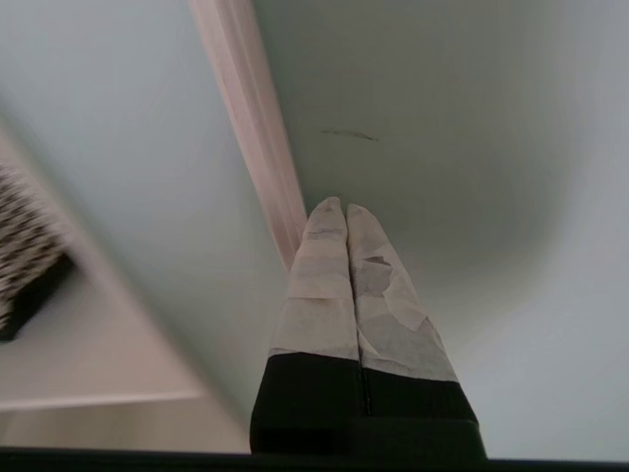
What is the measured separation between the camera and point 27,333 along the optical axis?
548 mm

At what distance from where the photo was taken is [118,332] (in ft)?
1.739

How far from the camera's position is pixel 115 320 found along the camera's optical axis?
0.542 m

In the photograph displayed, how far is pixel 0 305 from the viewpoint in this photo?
46.3cm

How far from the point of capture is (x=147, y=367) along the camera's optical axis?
0.488 meters

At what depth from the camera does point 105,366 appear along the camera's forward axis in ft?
1.636

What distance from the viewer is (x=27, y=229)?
489mm

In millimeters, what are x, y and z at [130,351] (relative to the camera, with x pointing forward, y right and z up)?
(507, -224, -140)

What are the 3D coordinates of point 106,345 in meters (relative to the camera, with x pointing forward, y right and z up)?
(0.521, -0.260, -0.136)

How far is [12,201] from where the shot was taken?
52.9 cm

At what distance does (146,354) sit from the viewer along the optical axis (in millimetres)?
501
